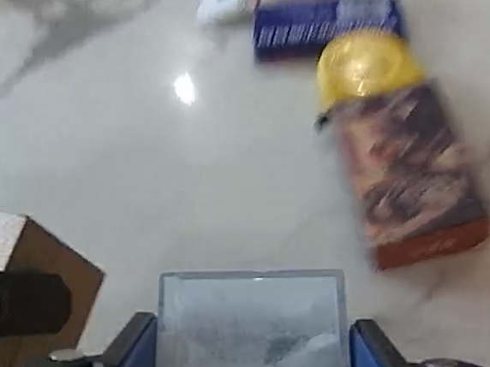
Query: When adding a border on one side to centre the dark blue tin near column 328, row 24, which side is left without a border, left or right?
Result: Left.
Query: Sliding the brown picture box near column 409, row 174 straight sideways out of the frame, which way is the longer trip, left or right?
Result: Left.
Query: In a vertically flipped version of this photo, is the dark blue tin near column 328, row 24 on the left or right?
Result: Right.
